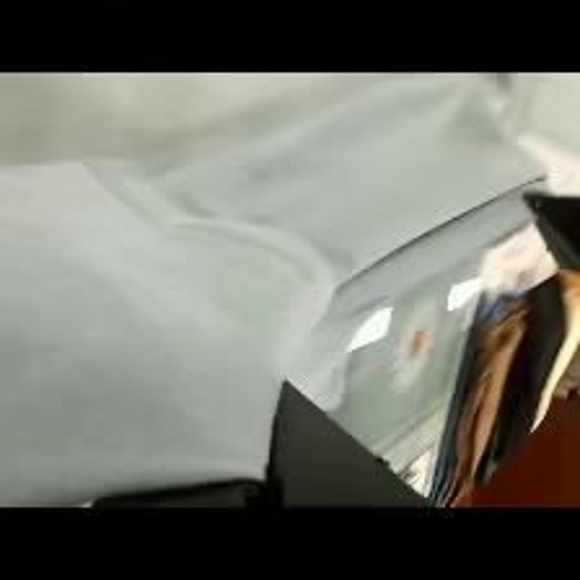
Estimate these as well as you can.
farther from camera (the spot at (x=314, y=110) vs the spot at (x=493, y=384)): the spot at (x=493, y=384)
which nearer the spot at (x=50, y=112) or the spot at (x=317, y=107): the spot at (x=50, y=112)
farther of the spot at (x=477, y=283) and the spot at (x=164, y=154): the spot at (x=477, y=283)
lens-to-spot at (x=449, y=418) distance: 86.7 cm
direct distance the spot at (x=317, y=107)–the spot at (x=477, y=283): 50.0 cm
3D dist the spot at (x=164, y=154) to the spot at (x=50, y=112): 6.9 cm
